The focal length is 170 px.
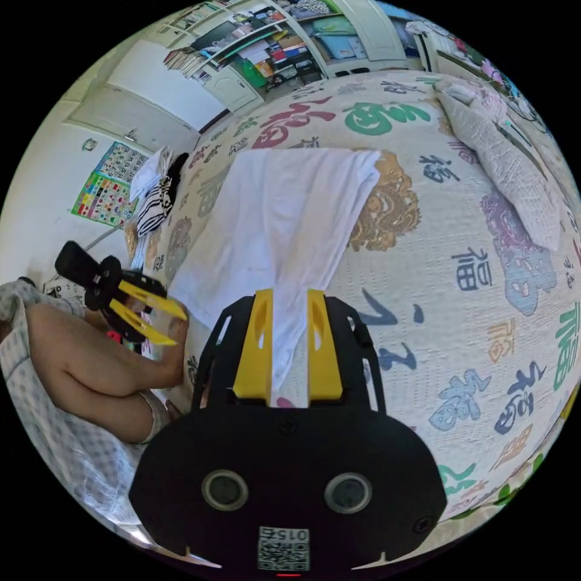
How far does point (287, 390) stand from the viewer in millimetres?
196

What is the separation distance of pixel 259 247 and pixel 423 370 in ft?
0.842

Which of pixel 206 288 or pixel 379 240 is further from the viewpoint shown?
pixel 206 288

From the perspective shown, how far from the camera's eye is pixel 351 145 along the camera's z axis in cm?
19.4

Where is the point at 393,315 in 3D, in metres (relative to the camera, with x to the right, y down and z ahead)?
(0.103, 0.022, 0.154)

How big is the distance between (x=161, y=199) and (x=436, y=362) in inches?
31.11

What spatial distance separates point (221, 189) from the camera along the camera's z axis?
310 millimetres

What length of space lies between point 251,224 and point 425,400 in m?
0.332

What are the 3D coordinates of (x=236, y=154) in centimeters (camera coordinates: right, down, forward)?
(-13.6, -34.3, 32.1)

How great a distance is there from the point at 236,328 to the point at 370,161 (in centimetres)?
26.2

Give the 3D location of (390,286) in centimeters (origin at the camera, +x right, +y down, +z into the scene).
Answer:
(10.2, -0.8, 15.9)

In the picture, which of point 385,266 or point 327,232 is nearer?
point 385,266

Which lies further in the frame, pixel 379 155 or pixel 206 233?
pixel 206 233

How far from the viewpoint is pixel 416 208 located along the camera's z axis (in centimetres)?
15.1

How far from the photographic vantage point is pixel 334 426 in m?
0.044

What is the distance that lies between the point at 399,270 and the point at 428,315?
0.181 feet

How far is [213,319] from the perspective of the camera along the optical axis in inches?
10.65

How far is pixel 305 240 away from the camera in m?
0.209

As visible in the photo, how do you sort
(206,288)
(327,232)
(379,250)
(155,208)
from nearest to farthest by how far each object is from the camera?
(379,250) < (327,232) < (206,288) < (155,208)

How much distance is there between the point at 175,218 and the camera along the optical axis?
419 mm

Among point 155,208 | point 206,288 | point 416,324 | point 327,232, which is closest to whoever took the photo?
point 416,324

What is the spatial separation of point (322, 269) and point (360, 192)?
0.114m

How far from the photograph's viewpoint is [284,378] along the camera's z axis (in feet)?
0.654
